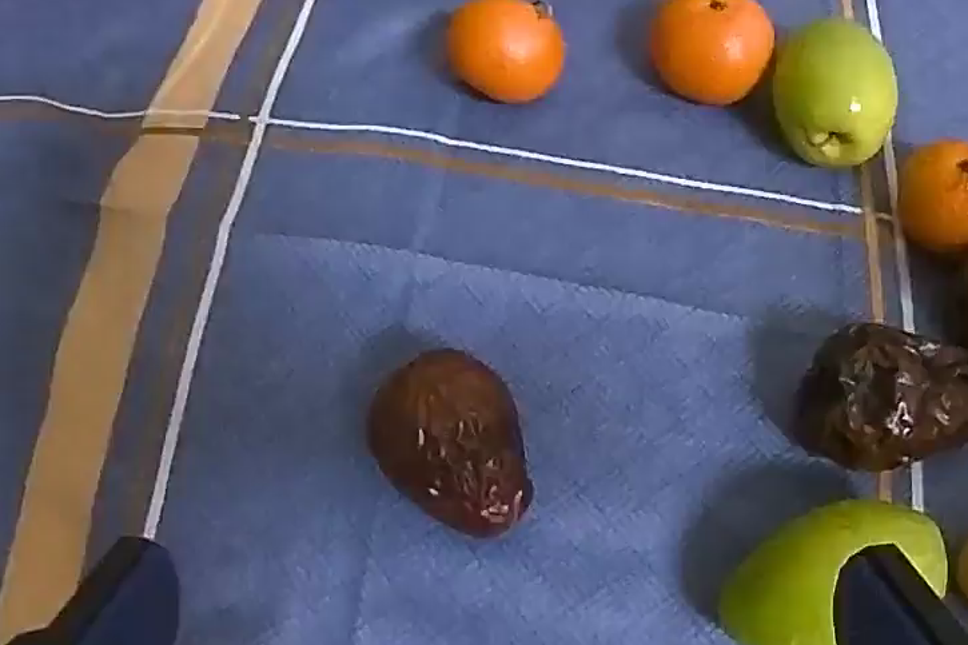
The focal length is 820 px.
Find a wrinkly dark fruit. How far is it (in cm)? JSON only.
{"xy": [445, 437], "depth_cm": 17.7}
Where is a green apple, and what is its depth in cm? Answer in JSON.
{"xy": [837, 92], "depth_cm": 20.9}
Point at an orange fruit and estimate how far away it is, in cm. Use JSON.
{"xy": [712, 39], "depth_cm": 22.4}
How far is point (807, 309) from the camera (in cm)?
21.3
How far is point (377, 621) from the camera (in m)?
0.184
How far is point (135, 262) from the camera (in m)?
0.230
